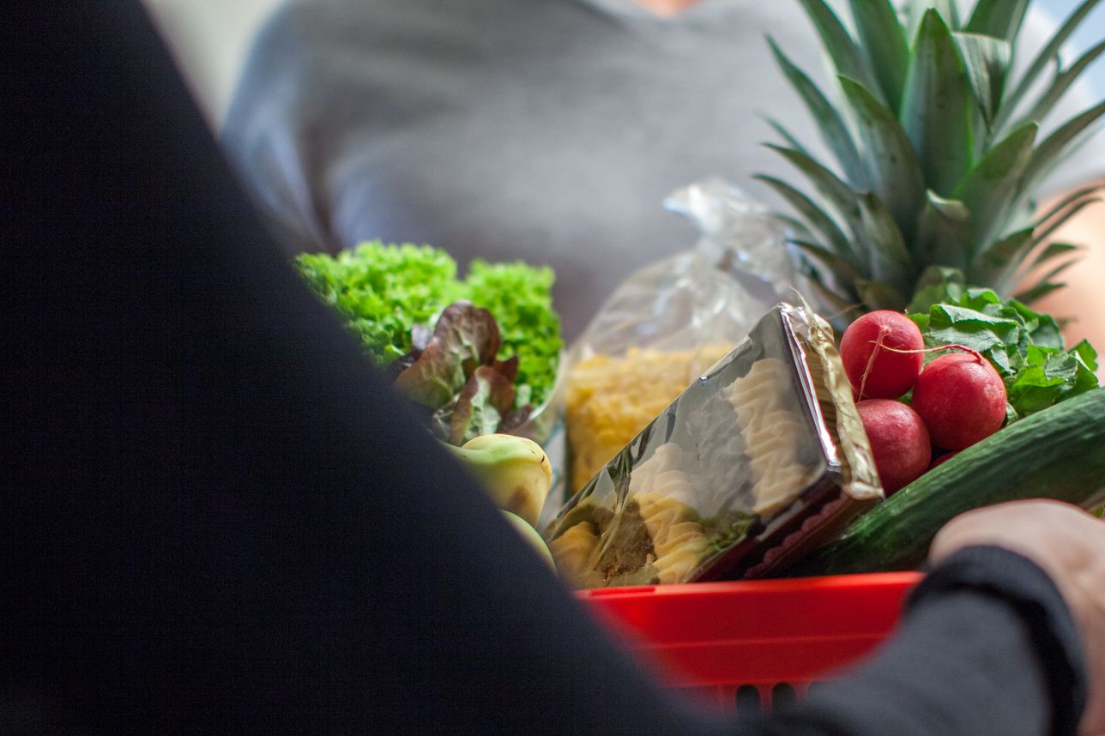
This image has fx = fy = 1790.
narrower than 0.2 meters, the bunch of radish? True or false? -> True
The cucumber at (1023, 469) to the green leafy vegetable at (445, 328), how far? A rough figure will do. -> 0.29 meters or so.
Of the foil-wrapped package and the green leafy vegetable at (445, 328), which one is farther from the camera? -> The green leafy vegetable, by depth.
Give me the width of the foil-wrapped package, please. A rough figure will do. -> I'd put it at 0.08 meters.
